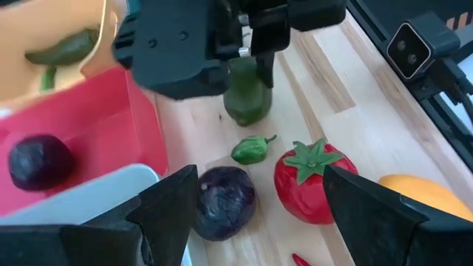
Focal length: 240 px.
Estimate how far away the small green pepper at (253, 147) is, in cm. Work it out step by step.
Actual span ≈ 2.8 cm
Endpoints: (253, 136), (255, 162)
Span in the image = √((255 − 253)² + (162 − 136)²) = 26 px
Distance = focal length × actual span ÷ span in the image = 240 × 2.8 ÷ 26 = 25.8 cm
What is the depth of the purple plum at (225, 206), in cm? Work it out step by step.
Actual span ≈ 6.2 cm
Endpoints: (221, 240), (231, 166)
Span in the image = √((231 − 221)² + (240 − 166)²) = 75 px
Distance = focal length × actual span ÷ span in the image = 240 × 6.2 ÷ 75 = 19.8 cm
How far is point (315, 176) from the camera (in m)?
0.18
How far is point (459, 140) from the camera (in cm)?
22.0
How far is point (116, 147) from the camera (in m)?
0.30
